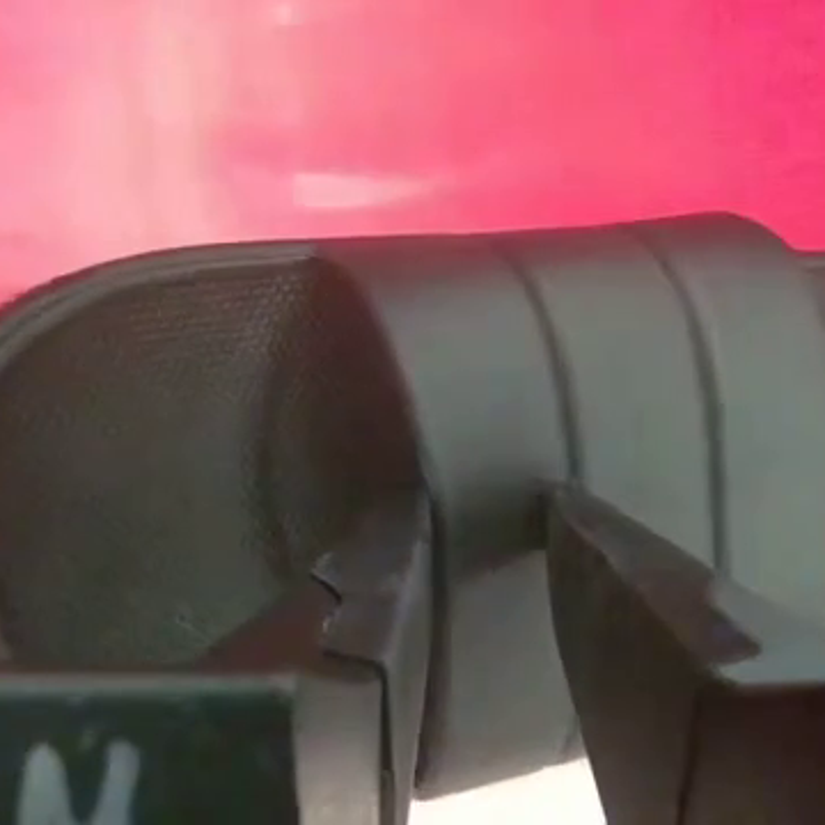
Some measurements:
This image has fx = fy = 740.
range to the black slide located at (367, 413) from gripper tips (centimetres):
2.6
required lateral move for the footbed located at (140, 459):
left
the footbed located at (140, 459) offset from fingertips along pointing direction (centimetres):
2.2
